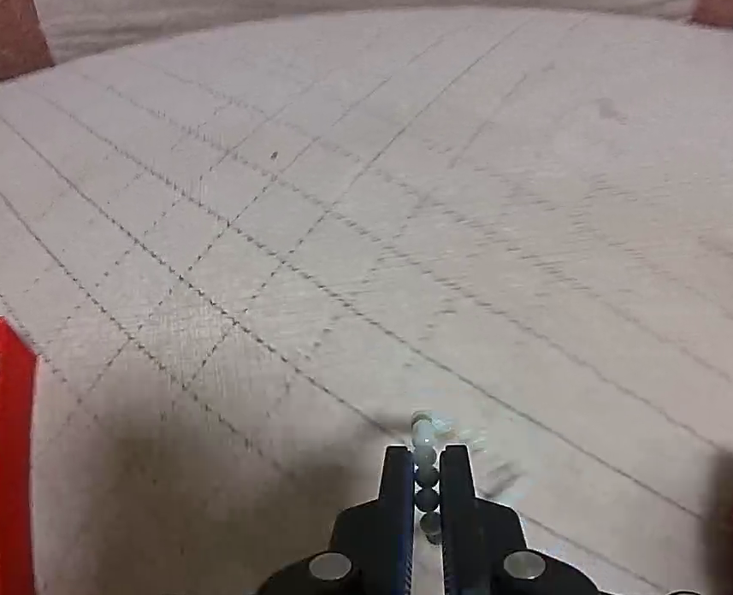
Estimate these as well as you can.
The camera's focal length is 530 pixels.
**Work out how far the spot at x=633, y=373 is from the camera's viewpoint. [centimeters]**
Somewhere near 18.9 centimeters.

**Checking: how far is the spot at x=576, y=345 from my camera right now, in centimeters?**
It's roughly 19.7 centimeters from the lens.

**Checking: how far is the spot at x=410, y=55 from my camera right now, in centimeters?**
About 32.2 centimeters from the camera.

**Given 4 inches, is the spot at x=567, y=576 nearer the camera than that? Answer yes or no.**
Yes.

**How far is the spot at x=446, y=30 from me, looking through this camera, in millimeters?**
The depth is 348 millimeters.

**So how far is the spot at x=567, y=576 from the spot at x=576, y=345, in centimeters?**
roughly 14.0 centimeters

